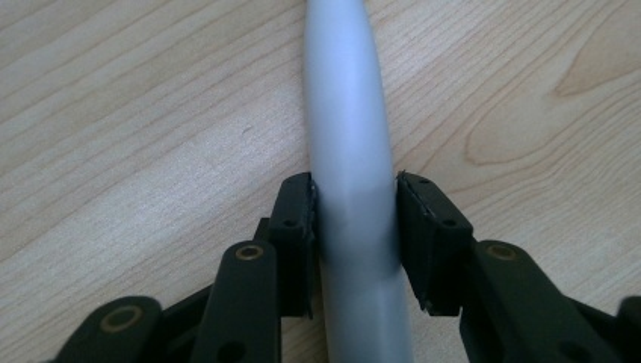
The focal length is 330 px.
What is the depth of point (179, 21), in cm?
11.1
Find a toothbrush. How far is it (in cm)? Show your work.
Pixel: (349, 153)
Opposite edges: (317, 185), (392, 177)
Apparent size = sqrt((392 - 317)^2 + (185 - 177)^2) = 75 px
Actual size ≈ 2.0 cm
Distance from the camera = focal length * actual size / apparent size = 330 * 2.0 / 75 = 8.8 cm
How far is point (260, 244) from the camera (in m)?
0.07
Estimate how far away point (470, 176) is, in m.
0.12
